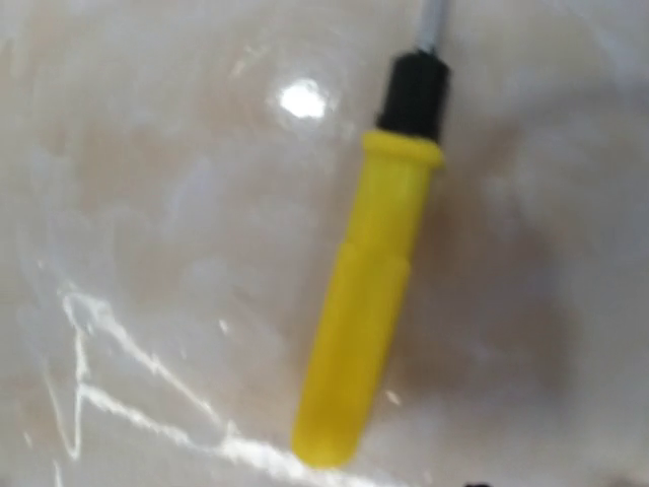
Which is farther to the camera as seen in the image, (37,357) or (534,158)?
(37,357)

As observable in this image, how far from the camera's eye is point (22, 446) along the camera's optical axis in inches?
5.72

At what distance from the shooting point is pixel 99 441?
0.14 metres

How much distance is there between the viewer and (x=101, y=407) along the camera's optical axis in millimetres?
140

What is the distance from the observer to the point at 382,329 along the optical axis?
0.370 feet

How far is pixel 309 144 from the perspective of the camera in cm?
12.6

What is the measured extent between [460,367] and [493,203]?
0.138 feet

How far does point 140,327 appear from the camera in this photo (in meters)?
0.14

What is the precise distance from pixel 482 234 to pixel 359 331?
3.9cm

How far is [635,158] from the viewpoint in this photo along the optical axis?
116mm

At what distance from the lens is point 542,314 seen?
0.12 meters

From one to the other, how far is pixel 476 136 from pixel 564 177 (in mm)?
24

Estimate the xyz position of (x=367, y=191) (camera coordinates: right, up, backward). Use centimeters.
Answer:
(1.0, 1.1, -11.2)

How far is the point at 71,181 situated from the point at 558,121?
128 millimetres

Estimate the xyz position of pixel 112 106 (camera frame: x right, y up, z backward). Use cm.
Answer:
(-5.6, 3.7, -13.0)

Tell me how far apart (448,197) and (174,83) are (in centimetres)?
7.5

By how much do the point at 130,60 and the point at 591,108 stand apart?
11.9 cm

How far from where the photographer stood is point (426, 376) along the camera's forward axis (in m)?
0.13

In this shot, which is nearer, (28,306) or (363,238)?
(363,238)

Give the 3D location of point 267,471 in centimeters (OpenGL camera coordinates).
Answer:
(-1.4, -6.3, -13.6)

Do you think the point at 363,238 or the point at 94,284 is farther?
the point at 94,284
